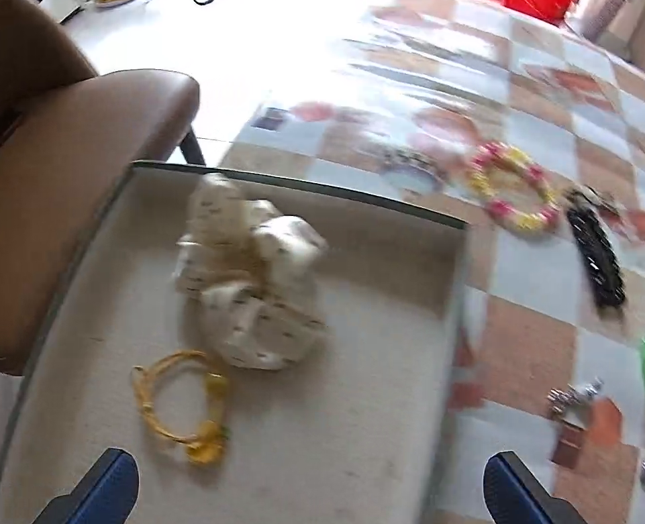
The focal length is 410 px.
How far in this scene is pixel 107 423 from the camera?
19.5 centimetres

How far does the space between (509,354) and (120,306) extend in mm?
234

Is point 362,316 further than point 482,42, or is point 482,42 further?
point 482,42

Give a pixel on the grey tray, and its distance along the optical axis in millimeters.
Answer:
(451, 304), 209 millimeters

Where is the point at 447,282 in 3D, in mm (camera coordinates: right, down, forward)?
(74, 11, 238)

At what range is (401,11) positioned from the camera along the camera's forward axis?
1.316 feet

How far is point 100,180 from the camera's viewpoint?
0.456m

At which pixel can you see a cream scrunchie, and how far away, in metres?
(253, 284), 0.208 metres

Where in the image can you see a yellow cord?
[184, 404]

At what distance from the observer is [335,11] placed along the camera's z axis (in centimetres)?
40.0

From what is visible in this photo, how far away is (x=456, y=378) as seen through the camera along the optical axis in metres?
0.214

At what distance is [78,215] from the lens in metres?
0.430

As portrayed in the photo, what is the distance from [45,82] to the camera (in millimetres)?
559

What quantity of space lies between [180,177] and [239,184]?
4.0 cm

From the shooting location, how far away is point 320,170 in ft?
0.935

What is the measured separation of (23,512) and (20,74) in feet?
2.306

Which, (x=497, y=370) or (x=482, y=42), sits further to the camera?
(x=482, y=42)

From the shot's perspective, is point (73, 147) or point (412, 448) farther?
point (73, 147)

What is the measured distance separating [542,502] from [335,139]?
272 millimetres

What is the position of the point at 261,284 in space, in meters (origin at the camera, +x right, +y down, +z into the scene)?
(-0.031, 0.011, 0.209)
